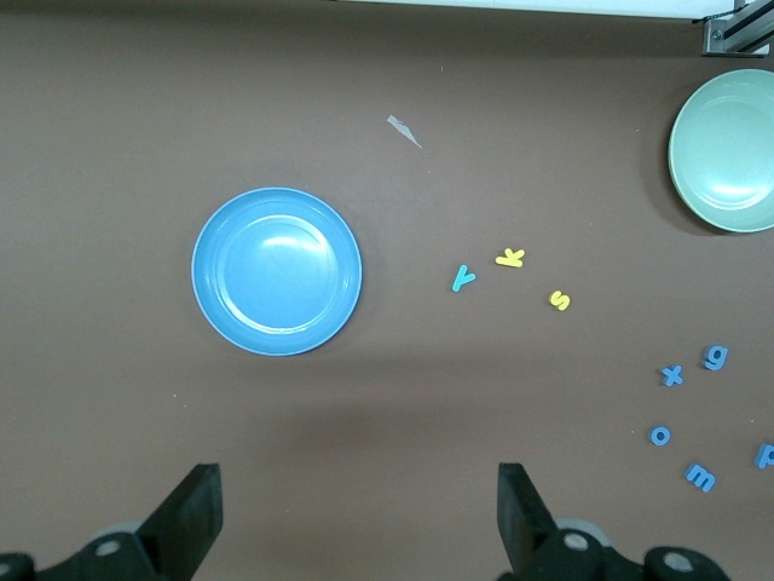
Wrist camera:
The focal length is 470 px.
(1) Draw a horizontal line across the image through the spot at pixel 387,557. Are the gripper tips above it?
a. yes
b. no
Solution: a.
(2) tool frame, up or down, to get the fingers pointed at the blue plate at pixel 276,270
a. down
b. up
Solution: b.
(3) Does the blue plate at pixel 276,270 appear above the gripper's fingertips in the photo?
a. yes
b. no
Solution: a.
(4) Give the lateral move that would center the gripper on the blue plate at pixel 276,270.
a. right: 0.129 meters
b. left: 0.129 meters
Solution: b.
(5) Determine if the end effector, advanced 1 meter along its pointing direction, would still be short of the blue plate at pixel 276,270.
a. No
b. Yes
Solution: a.
